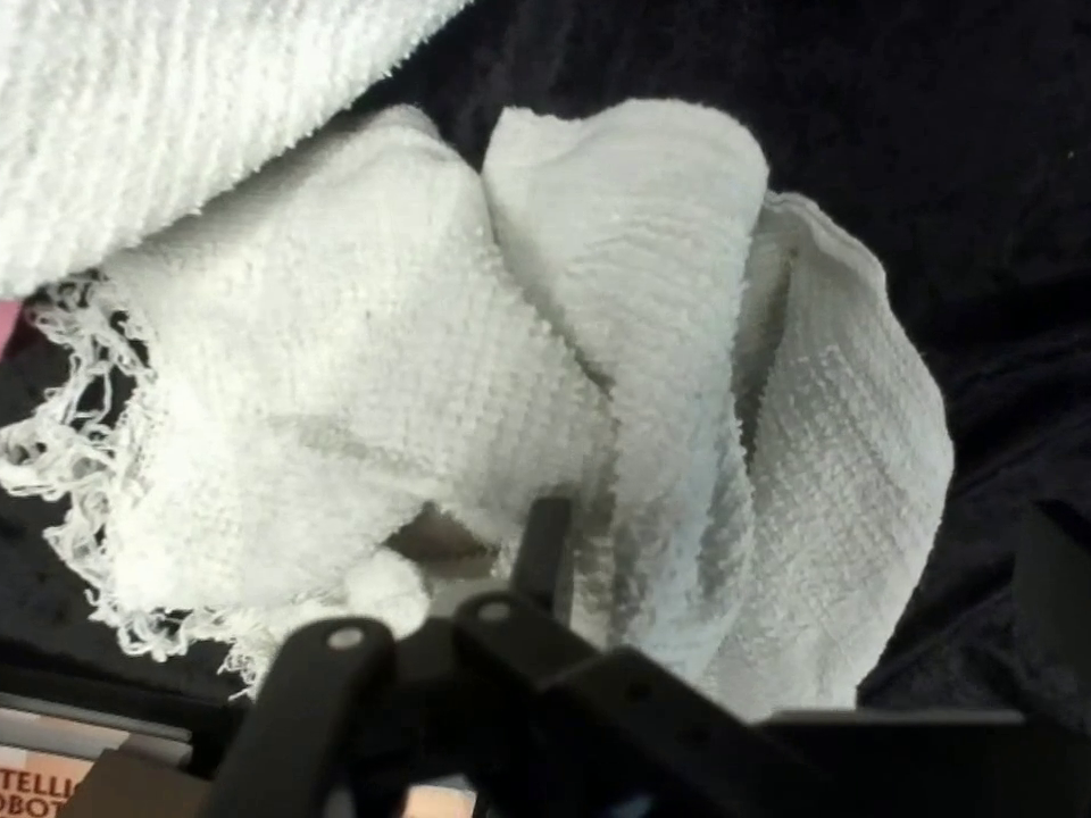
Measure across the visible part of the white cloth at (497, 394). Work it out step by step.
Physical size ≈ 24.2 cm
Edge pixels: (73, 366), (943, 424)
Apparent size = sqrt((943 - 73)^2 + (424 - 366)^2) = 872 px
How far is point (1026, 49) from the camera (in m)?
0.233
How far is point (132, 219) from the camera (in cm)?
17.6
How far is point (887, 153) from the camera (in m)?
0.241
